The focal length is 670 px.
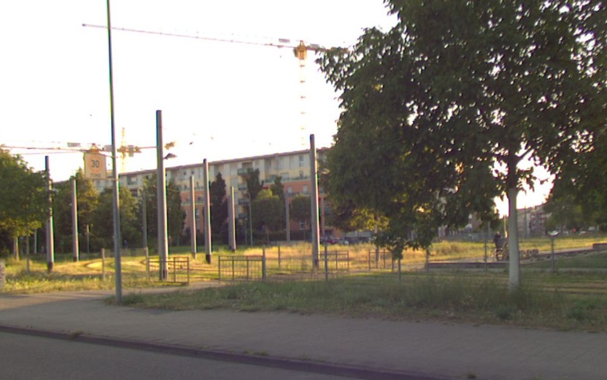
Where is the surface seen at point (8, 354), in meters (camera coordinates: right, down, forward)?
(-4.49, 2.43, 9.99)

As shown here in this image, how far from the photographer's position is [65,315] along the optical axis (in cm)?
1448

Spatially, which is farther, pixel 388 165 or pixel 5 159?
pixel 5 159

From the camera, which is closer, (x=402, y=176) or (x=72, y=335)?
(x=72, y=335)

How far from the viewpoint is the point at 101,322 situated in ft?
42.9

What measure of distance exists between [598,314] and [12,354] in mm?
9405

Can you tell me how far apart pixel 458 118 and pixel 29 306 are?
11816 mm

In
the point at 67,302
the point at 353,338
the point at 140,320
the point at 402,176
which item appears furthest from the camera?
the point at 67,302

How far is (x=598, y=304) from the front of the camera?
13267mm

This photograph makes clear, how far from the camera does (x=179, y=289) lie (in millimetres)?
21462

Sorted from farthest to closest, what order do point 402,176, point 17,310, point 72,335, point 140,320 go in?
point 17,310
point 140,320
point 402,176
point 72,335

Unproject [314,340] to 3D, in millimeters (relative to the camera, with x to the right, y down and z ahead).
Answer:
(163, 2158, 9659)

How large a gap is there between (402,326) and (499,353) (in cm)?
257

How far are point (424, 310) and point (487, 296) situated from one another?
136 centimetres

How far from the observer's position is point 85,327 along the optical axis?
1224 cm

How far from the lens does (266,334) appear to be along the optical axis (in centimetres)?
1043

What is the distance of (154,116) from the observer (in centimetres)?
2494

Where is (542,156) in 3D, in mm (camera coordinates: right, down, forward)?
(3982, -527, 11184)

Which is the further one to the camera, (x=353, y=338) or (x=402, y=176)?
(x=402, y=176)

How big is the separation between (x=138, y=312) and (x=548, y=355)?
9.12m

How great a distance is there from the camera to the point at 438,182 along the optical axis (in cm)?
1303

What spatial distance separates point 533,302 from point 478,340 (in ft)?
12.0

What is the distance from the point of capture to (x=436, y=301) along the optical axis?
43.2ft
